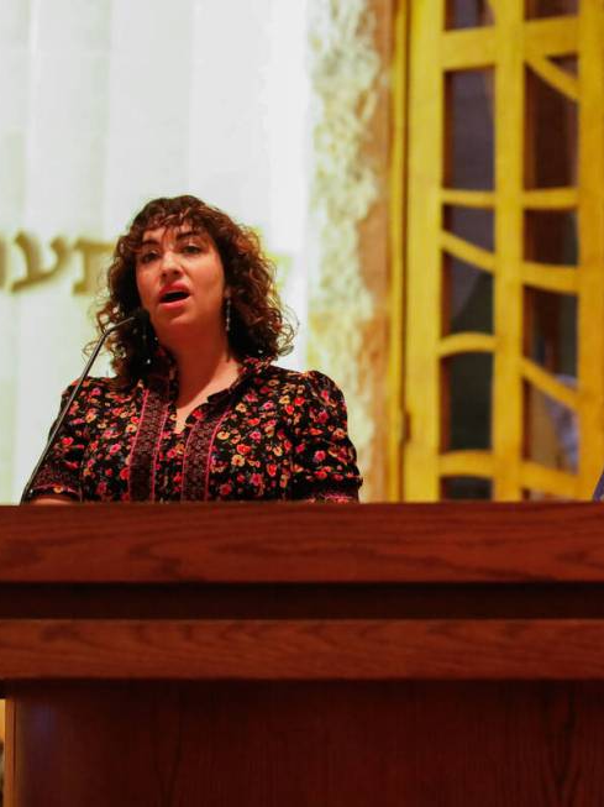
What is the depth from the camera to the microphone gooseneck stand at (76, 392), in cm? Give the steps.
Edge pixels: (141, 311), (19, 502)
True span across the line of sight: about 31.1 cm
Span in the image = sqrt((141 - 19)^2 + (502 - 311)^2) = 227 px
Focal length: about 3140 px
Depth = focal length * true span / span in the image = 3140 * 31.1 / 227 = 430.2 cm
